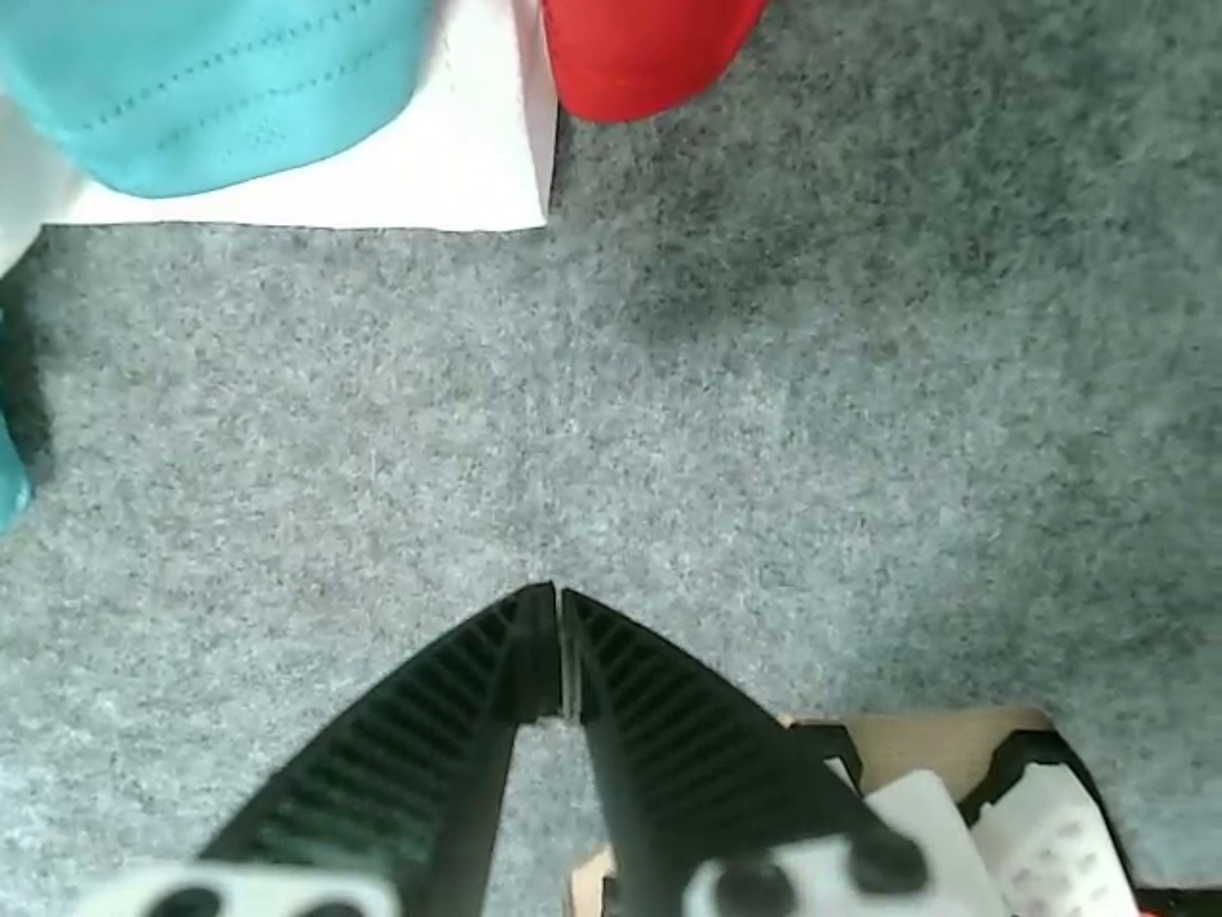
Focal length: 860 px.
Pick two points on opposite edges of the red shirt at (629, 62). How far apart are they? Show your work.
Physical size ≈ 3.2 cm
Edge pixels: (550, 62), (732, 62)
Size in the image = 732 - 550 = 182 px
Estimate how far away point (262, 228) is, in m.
0.164
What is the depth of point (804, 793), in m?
0.087
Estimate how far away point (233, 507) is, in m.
0.185
